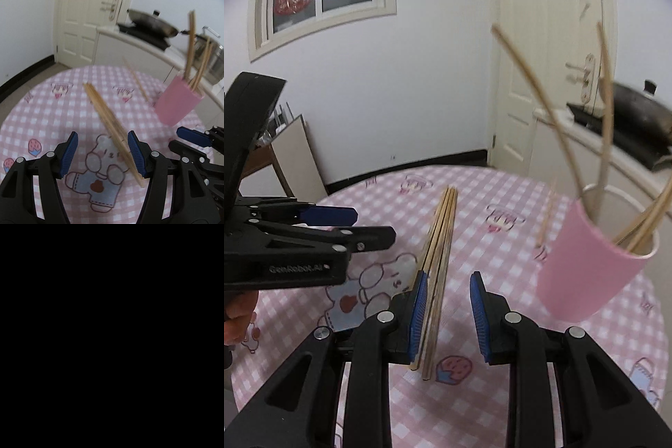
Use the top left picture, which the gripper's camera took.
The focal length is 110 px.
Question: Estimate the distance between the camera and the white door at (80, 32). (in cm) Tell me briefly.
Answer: Estimated at 93.2 centimeters.

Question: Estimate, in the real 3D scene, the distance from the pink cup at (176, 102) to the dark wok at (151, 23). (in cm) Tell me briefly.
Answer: Roughly 44.8 centimeters in a straight line.

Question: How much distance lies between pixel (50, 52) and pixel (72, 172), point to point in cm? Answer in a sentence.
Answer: That's roughly 169.9 centimeters.

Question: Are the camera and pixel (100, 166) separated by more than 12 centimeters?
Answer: yes

